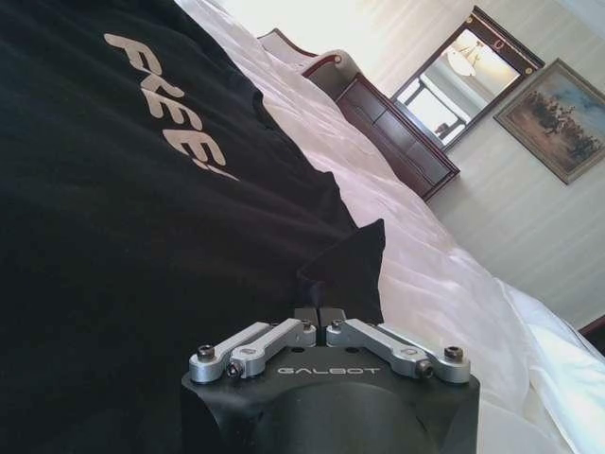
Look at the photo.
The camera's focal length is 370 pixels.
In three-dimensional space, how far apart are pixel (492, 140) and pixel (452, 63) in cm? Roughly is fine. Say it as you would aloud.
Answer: seventy-four centimetres
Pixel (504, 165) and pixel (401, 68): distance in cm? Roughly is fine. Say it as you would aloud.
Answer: one hundred twenty-five centimetres
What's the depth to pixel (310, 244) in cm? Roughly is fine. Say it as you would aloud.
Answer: thirty-one centimetres
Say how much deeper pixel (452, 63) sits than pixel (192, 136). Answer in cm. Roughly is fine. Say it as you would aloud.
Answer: two hundred eighty-four centimetres
